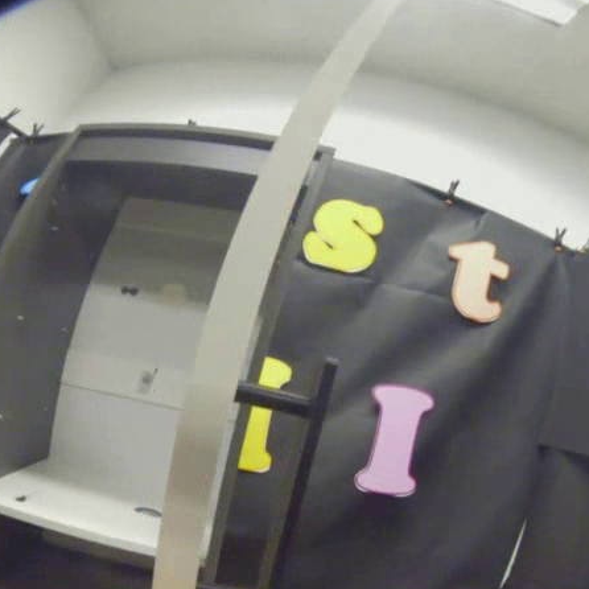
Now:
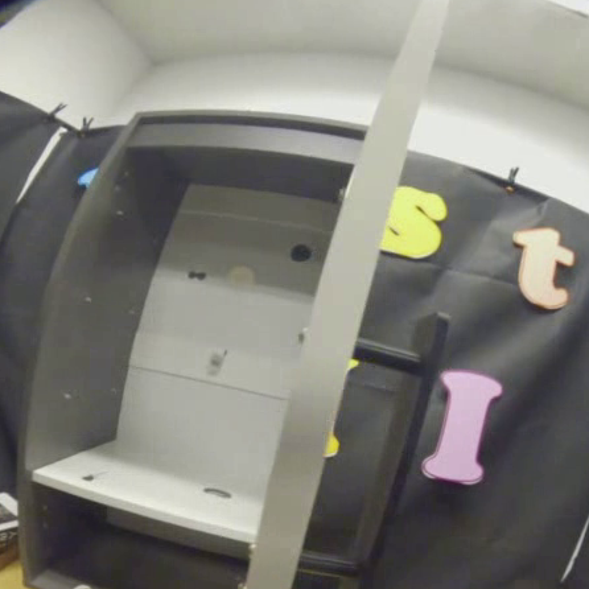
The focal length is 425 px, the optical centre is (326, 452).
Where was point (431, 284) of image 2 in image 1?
[364, 298]
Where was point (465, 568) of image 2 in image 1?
[403, 577]
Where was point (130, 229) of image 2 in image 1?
[65, 244]
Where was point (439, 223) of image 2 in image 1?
[374, 237]
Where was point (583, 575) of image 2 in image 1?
[521, 581]
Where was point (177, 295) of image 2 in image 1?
[109, 311]
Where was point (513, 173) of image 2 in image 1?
[453, 186]
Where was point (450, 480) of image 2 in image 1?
[383, 492]
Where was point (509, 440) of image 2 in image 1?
[441, 452]
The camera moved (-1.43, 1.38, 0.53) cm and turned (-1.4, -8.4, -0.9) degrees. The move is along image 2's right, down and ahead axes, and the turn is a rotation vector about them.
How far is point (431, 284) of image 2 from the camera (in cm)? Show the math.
Match in image 1: (364, 298)
Lens distortion: too large to triangulate
Estimated depth ~ 88.6 cm
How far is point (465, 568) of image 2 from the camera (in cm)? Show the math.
Match in image 1: (403, 577)
Lens distortion: too large to triangulate
Estimated depth ~ 100.1 cm
